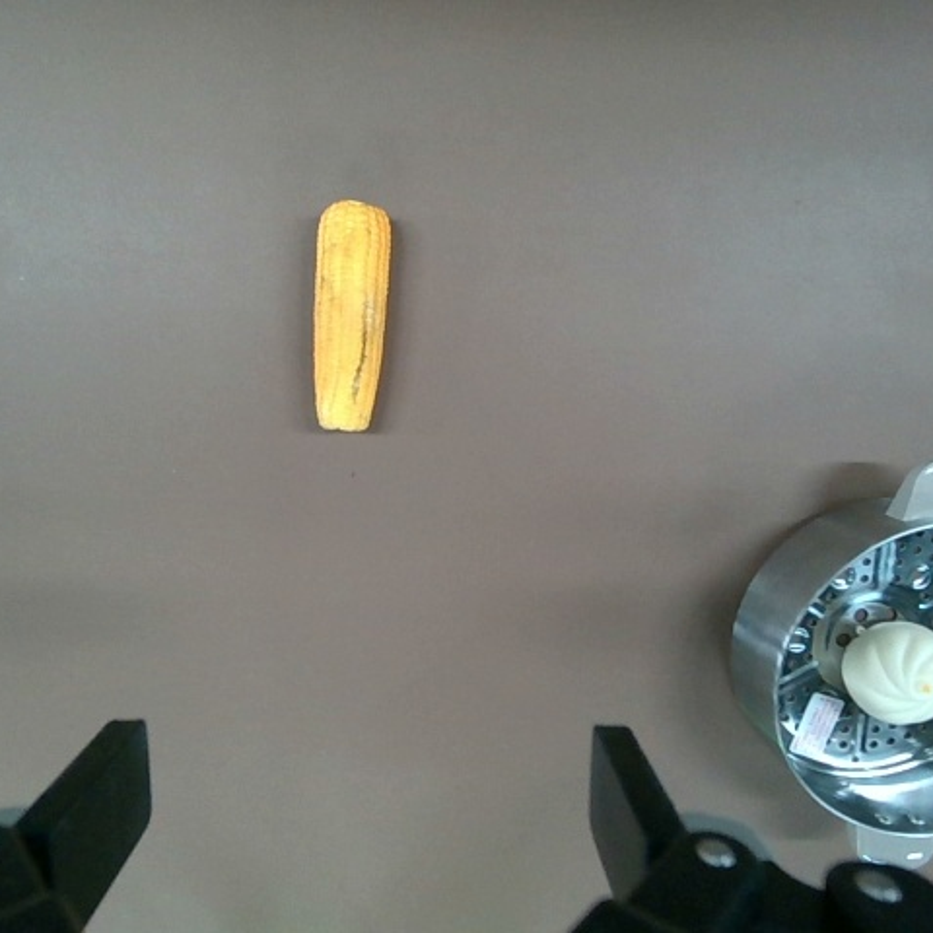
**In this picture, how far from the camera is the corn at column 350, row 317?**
I'd say 50.4 cm.

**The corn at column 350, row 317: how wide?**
5.0 cm, roughly.

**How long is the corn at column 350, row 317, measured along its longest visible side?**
About 15.4 cm.

